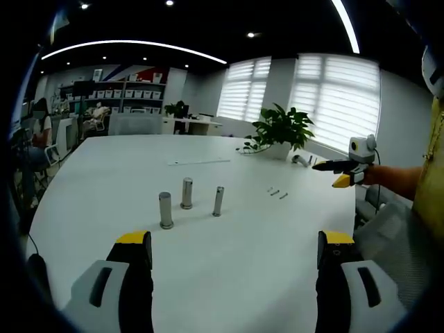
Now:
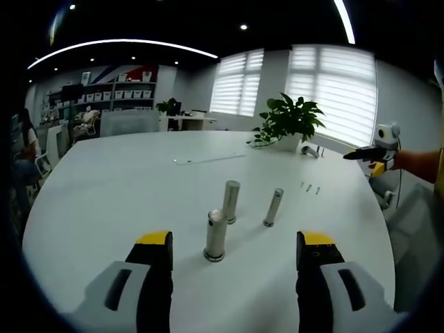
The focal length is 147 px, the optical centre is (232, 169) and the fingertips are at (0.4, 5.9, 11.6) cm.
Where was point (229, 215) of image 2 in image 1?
[185, 202]
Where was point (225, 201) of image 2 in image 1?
[183, 192]
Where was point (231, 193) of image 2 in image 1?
[186, 186]
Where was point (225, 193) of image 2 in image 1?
[182, 186]
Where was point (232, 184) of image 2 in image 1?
[188, 180]
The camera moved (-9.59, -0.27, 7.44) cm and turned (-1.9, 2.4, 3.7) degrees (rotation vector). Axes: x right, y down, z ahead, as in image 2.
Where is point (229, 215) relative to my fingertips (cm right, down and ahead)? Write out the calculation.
Same point in image 1: (185, 202)
Lens distortion: small
Without the rotation = (185, 202) rotated by (1.9, -2.4, -3.7) degrees = (181, 201)
Shift in x = 181 - 229 = -48 px
Pixels from centre = 181 - 232 = -51 px
Depth = (focal length * move right - pixels from centre * move ahead) / shift = (147 * (-9.59) - (-51) * 7.44) / (-48) = (-1409.73 - (-379.44)) / (-48) = -1030.29 / (-48) = 21.5 cm
Right of the camera: about -0.5 cm
Down from the camera: about 7.0 cm
Offset = (right, down, depth) - fingertips = (-0.5, 7.0, 21.5) - (0.4, 5.9, 11.6) = (-0.9, 1.1, 9.9) cm
Is that point where the fingertips would close? no
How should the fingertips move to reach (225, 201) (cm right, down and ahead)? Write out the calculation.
Same point in image 1: (183, 192)
Lens distortion: too large to triangulate
Depth by eye: about 20.4 cm
Right of the camera: about -0.9 cm
Down from the camera: about 4.6 cm
Offset = (right, down, depth) - fingertips = (-0.9, 4.6, 20.4) - (0.4, 5.9, 11.6) = (-1.3, -1.3, 8.8) cm
Is that point where the fingertips would close? no
